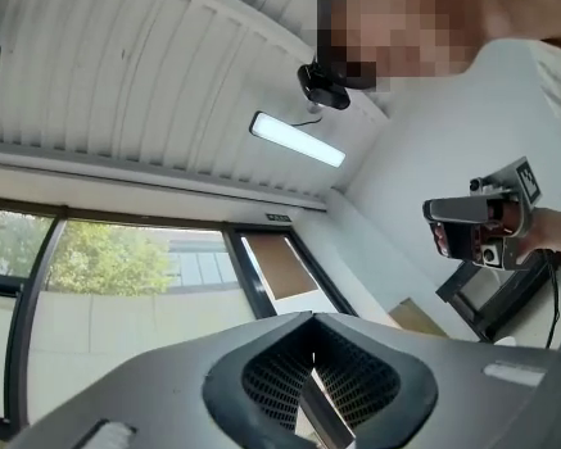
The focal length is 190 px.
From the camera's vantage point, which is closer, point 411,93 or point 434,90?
point 434,90

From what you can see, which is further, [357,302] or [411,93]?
[411,93]

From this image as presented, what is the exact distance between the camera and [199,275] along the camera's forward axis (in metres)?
1.560

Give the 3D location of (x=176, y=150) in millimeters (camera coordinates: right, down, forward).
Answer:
(-980, -670, 1642)

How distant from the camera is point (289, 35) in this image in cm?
117.0

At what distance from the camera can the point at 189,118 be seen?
1.505 meters

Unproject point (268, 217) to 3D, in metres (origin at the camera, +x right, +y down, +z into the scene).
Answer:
(-0.128, -0.076, 2.122)

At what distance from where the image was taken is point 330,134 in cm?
217.8

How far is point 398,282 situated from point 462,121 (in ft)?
6.978

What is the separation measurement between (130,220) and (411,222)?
9.756 feet

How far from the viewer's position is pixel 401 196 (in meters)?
2.162

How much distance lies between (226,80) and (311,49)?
2.606 feet

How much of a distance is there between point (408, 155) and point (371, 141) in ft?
2.066

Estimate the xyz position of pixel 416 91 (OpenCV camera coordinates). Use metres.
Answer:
(1.908, -1.895, 1.995)

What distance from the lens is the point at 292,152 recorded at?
215.3 cm

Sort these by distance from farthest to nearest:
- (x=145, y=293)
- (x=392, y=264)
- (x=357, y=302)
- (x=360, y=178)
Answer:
(x=360, y=178), (x=392, y=264), (x=357, y=302), (x=145, y=293)

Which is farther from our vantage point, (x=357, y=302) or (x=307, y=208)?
(x=307, y=208)

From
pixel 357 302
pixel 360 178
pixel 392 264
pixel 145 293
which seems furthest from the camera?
pixel 360 178

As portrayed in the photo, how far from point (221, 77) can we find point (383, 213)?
7.845 feet

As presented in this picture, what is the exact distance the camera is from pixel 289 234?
2.524 metres

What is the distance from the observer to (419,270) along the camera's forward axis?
5.907 ft

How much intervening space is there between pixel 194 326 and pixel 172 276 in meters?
0.445

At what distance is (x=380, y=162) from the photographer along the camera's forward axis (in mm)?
2434
